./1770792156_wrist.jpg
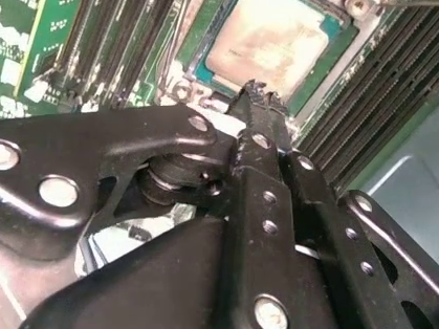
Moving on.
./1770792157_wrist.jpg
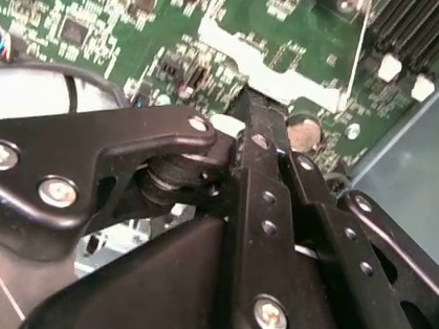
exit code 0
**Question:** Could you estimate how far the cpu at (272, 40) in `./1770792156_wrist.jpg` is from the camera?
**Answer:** 0.173 m

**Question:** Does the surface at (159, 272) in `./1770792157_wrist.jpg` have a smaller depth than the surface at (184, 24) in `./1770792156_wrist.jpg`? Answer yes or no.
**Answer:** yes

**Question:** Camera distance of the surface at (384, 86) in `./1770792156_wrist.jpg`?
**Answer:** 0.191 m

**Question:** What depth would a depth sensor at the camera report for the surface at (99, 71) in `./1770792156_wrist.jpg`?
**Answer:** 0.188 m

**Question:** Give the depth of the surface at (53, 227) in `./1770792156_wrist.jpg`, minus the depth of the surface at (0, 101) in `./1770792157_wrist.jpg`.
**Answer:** -0.161 m

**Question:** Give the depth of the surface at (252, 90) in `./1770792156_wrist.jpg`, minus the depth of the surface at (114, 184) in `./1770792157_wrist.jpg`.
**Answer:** 0.058 m

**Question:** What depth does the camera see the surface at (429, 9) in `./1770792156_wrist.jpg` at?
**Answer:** 0.169 m

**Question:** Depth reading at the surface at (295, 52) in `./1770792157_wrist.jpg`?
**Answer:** 0.194 m

